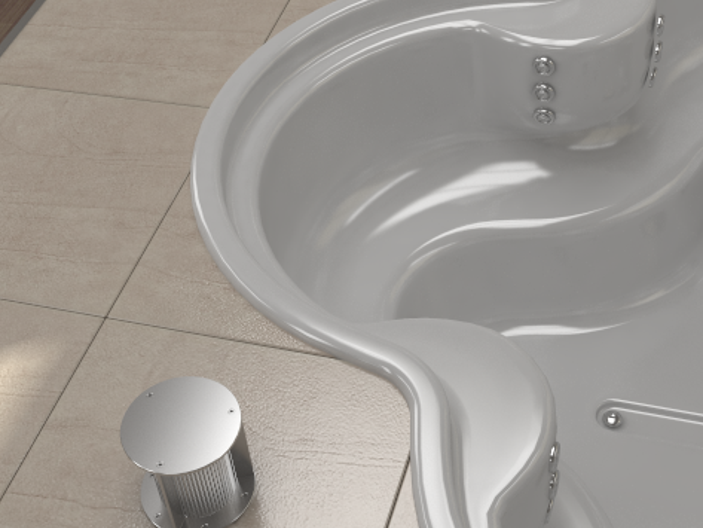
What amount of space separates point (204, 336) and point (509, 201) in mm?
921

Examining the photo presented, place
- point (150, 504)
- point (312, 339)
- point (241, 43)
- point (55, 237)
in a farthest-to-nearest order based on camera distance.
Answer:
point (241, 43)
point (55, 237)
point (312, 339)
point (150, 504)

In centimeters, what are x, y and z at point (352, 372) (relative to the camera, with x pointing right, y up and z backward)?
(0, -15, -182)

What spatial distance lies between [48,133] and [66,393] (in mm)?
605

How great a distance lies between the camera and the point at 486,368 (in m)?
1.86

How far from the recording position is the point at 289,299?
6.22ft

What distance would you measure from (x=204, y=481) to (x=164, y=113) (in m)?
0.85

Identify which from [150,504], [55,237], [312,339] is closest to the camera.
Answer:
[150,504]

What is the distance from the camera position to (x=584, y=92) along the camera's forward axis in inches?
96.9

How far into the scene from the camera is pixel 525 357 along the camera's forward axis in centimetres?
187

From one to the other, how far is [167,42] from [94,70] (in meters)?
0.15

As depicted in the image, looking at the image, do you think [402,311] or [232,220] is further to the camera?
[402,311]

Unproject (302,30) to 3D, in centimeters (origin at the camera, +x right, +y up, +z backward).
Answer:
(-9, 42, -238)

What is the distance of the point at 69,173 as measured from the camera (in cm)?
218

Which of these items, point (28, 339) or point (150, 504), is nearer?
point (150, 504)

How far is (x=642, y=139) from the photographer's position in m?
2.69

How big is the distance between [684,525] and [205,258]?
98 centimetres

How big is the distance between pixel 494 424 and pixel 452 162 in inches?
37.4

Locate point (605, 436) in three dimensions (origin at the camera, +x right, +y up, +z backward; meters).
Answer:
(0.47, -0.32, -2.50)

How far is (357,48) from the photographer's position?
8.00ft

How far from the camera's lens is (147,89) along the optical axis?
7.63 feet

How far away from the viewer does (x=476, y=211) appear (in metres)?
2.60

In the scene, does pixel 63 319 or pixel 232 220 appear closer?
pixel 63 319
